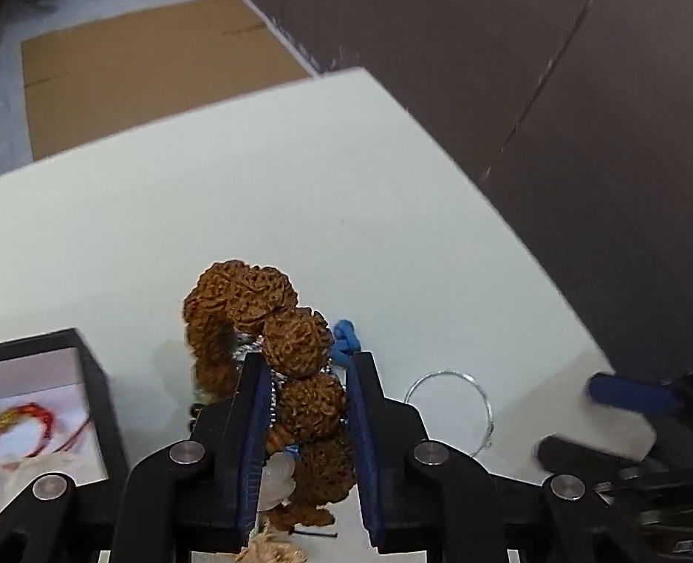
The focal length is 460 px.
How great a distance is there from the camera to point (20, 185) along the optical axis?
0.23 meters

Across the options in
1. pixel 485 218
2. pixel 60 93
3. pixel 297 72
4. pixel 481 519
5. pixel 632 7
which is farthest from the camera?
pixel 297 72

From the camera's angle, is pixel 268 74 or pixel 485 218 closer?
pixel 485 218

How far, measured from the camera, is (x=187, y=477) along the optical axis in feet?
0.23

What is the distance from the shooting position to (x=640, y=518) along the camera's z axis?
12.4cm

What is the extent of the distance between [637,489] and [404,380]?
131 millimetres

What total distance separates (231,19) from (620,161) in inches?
42.46

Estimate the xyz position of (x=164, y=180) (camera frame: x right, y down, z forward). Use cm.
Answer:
(-11.1, -6.1, 25.7)

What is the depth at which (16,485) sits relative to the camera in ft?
0.46

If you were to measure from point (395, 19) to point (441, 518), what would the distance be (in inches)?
34.87

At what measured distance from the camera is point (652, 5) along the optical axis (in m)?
0.39

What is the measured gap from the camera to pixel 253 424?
87 millimetres

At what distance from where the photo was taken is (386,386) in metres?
0.23

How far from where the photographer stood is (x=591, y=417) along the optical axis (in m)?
0.24

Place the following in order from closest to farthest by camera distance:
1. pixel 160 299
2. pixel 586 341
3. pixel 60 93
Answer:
pixel 160 299 → pixel 586 341 → pixel 60 93

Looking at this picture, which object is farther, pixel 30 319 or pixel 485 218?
pixel 485 218

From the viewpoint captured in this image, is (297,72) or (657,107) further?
(297,72)

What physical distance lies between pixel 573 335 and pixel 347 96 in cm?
23.8

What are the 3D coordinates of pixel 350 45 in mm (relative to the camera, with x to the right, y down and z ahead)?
(17, -515, 903)

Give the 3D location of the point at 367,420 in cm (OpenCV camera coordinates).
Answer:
(0.5, 2.8, 8.9)

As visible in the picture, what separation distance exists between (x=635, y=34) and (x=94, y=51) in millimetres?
1171

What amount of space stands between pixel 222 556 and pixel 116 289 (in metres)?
0.14

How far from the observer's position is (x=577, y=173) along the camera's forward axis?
0.60 m
